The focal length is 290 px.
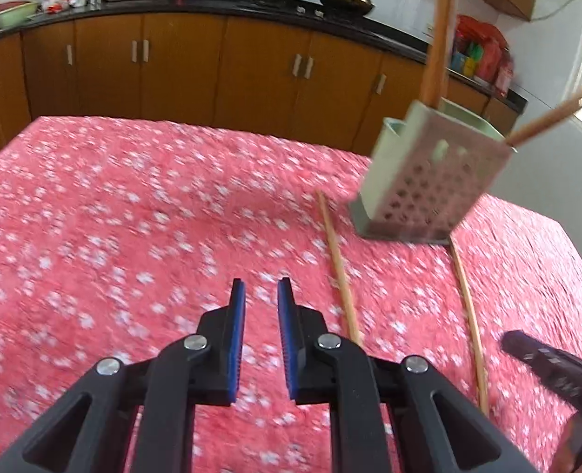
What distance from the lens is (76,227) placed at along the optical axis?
0.20 m

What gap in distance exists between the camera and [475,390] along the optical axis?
187 mm

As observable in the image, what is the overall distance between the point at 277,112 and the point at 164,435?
57.06 inches

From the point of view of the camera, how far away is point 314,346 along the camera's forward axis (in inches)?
3.14

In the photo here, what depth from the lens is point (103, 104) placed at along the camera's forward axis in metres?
1.13

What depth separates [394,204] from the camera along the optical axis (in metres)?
0.26

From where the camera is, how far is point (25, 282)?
5.80 inches

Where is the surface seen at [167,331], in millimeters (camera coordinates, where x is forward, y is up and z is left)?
(170, -64, 80)

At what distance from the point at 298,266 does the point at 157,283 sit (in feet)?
0.37

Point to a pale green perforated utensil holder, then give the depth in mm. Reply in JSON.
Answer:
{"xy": [430, 179], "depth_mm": 235}

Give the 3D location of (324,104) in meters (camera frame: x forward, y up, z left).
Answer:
(1.323, 0.656, -0.178)

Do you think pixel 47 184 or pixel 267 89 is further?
pixel 267 89

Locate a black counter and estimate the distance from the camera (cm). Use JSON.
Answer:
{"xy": [177, 2], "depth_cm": 95.4}

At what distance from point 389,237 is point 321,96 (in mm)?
1215

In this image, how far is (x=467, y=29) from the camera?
1.33 meters

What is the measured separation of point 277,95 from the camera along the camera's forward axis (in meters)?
1.26

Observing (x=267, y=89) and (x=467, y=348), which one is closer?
(x=467, y=348)

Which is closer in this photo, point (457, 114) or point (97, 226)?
point (97, 226)

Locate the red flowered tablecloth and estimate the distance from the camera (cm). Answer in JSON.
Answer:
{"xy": [99, 216], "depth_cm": 21.4}

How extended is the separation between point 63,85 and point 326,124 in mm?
1442
